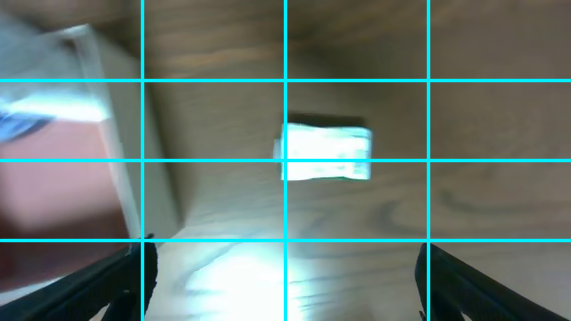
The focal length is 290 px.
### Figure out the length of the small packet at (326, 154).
10.4 cm

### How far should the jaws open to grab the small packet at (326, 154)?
5.3 cm

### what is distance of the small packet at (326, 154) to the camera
29.1 cm

